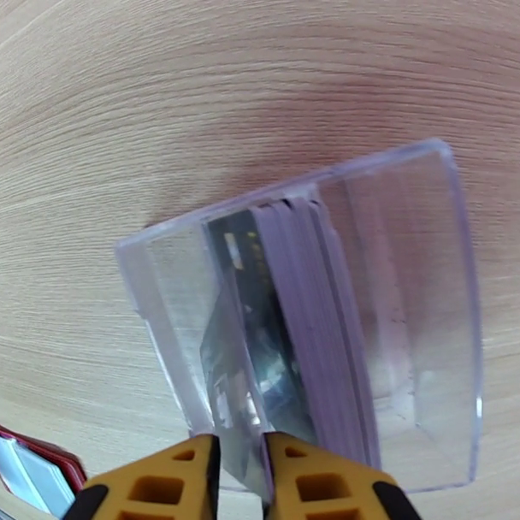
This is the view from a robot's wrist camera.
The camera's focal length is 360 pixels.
forward distance from the fingertips along the gripper's pointing direction to the cards at 308,324 (millimetres): 26
the cards at 308,324 side relative to gripper (left/right): right
the cards at 308,324 up/down offset (gripper frame) (millimetres): up 24
